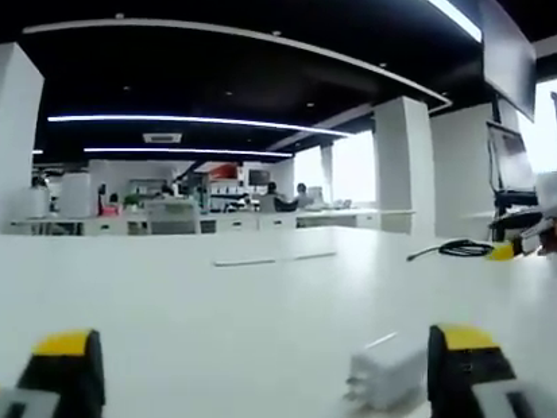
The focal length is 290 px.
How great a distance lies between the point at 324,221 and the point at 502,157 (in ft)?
9.681

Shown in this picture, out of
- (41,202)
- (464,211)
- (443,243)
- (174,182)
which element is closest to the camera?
(443,243)

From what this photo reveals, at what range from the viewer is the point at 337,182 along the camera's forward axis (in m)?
6.040

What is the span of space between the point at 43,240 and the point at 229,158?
5209 millimetres

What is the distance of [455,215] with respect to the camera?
14.544 ft

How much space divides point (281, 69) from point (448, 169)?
3.513 meters

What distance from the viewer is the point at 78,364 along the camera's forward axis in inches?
2.53

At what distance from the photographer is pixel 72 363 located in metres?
0.064

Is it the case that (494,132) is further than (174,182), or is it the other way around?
(174,182)

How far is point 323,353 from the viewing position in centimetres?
22.2

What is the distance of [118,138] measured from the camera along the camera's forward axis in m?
5.150

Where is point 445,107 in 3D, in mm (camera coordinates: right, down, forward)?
(3315, -1953, 4610)

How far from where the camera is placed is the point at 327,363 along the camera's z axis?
20.5cm

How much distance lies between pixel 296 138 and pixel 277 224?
355.9 cm

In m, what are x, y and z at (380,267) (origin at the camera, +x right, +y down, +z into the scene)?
(0.202, 0.115, 0.524)

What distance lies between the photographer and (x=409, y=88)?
4176mm

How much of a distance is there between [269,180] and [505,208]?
5059 mm

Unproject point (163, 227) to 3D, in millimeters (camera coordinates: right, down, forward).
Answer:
(-923, 151, 2160)

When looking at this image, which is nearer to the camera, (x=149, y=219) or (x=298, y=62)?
(x=149, y=219)

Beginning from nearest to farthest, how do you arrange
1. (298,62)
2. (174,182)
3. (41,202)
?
(41,202)
(298,62)
(174,182)

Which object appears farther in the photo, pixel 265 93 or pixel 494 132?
pixel 265 93

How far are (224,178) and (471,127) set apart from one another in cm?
495.2

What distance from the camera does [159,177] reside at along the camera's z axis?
5.389 metres
